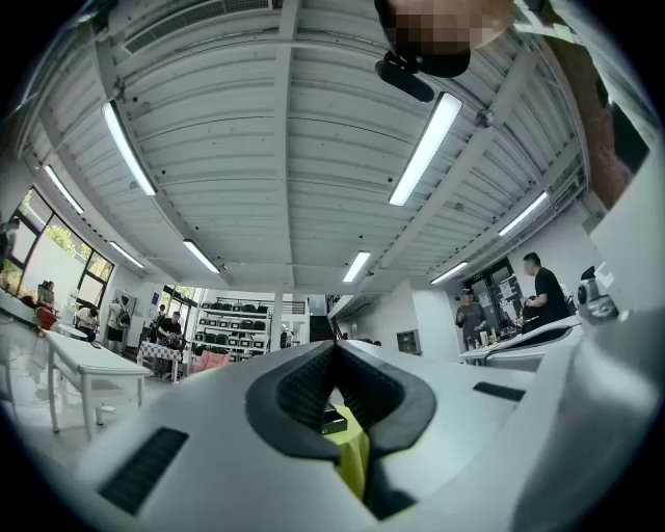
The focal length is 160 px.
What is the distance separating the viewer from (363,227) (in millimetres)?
2465

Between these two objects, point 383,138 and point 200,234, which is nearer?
point 383,138

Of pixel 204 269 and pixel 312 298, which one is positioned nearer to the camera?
pixel 204 269

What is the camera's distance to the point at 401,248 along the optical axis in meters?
2.710

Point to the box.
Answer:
(333, 421)

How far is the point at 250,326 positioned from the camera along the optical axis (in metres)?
3.304

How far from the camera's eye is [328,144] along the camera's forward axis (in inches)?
52.65

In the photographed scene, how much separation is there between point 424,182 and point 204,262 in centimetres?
380.7

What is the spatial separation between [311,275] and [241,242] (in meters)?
1.936

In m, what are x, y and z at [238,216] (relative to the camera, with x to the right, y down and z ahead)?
(-1.409, -0.736, 2.083)

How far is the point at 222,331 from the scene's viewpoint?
10.534 ft

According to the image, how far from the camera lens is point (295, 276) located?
4.096m

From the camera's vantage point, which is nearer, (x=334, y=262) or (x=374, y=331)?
(x=334, y=262)

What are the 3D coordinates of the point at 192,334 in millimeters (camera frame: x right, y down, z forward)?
(-3446, 1692, 2907)

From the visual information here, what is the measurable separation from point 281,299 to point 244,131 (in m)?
3.759

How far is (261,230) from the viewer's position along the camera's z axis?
7.831 ft

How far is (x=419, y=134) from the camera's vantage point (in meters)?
1.164

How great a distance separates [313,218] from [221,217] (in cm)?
142.7
